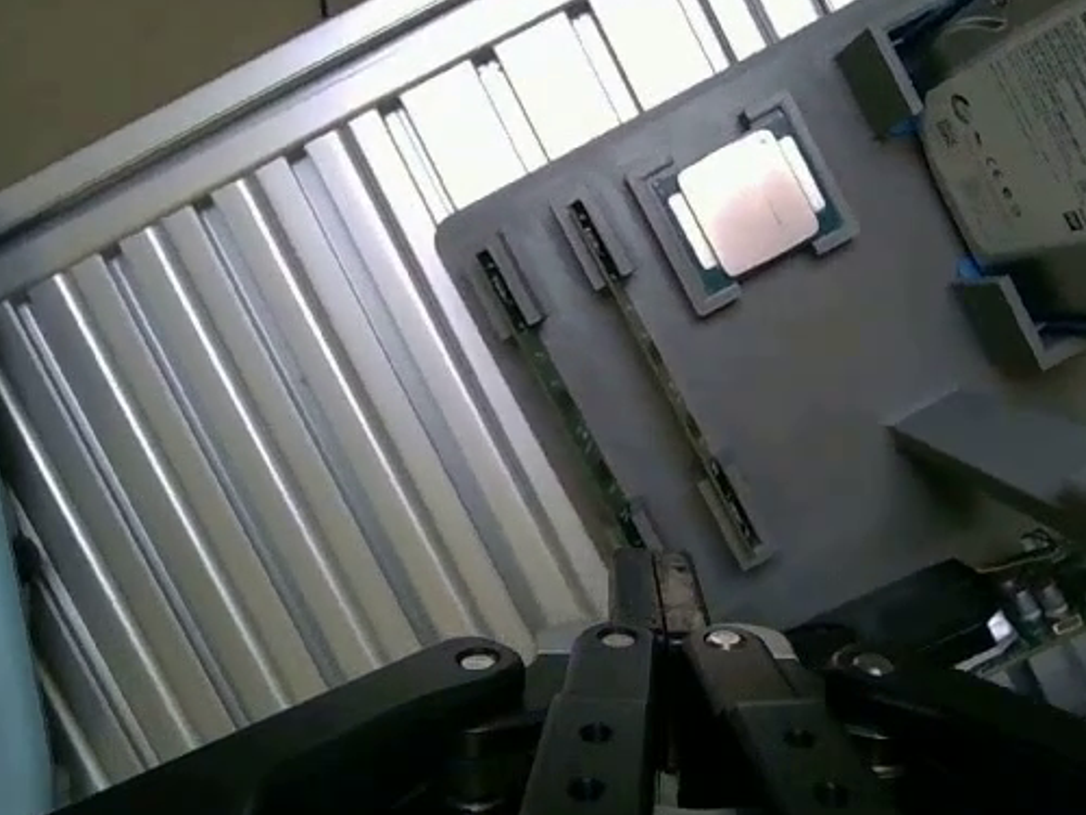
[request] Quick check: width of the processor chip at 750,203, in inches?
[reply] Something like 1.9 inches.
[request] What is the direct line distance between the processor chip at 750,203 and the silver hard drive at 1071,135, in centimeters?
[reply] About 10.4 centimeters.
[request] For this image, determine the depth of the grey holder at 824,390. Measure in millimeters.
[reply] That's 314 millimeters.
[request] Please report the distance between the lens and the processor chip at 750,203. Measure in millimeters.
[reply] Roughly 299 millimeters from the viewpoint.
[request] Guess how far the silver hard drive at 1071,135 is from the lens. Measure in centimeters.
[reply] Depth: 22.3 centimeters.
